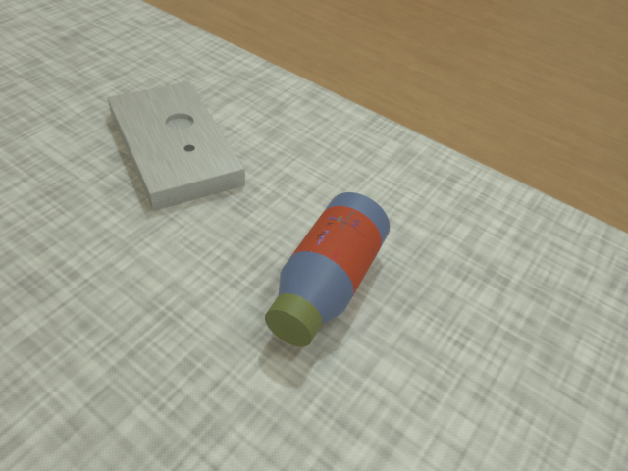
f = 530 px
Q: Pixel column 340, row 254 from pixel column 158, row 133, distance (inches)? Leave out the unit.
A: 8
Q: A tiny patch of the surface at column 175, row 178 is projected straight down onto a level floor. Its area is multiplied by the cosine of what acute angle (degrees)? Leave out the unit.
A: 0
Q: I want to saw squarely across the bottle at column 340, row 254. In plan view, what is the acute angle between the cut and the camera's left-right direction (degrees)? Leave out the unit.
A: 22
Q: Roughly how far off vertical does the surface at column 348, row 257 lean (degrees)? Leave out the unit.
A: 56
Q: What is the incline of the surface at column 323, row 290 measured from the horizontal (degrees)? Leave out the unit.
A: 39
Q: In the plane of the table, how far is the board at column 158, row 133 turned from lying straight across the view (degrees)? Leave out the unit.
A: 63
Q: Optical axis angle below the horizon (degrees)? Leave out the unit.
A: 48
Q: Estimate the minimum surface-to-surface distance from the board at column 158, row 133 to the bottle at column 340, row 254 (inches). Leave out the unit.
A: 3
